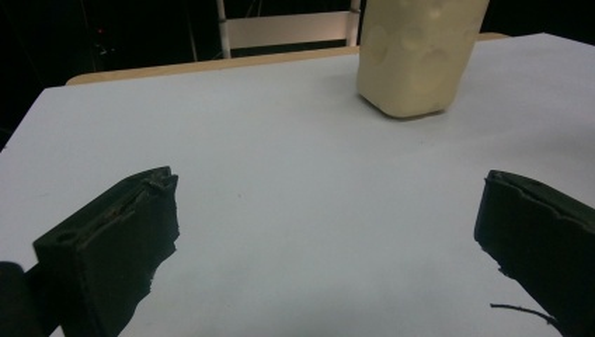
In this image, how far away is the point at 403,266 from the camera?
0.171 m

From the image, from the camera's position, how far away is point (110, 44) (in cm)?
156.1

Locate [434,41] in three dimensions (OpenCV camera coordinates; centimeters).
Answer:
(11.3, -10.5, 25.0)

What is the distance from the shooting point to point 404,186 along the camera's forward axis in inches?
8.79

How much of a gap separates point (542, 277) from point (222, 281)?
0.139 m

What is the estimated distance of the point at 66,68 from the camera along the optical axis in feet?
3.726

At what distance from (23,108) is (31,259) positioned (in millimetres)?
1356

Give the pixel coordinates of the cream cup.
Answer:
[414,56]

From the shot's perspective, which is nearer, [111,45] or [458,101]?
[458,101]

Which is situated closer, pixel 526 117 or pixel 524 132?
pixel 524 132

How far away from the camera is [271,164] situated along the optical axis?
0.242 m

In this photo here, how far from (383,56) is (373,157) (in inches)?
3.86

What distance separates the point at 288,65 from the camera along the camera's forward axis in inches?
16.56

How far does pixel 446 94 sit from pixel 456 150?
0.220 ft

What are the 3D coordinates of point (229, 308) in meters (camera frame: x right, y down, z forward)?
(-0.034, 0.069, 0.151)

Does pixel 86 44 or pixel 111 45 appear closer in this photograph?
pixel 86 44

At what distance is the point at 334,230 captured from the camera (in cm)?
19.0

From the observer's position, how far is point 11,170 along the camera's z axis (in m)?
0.234
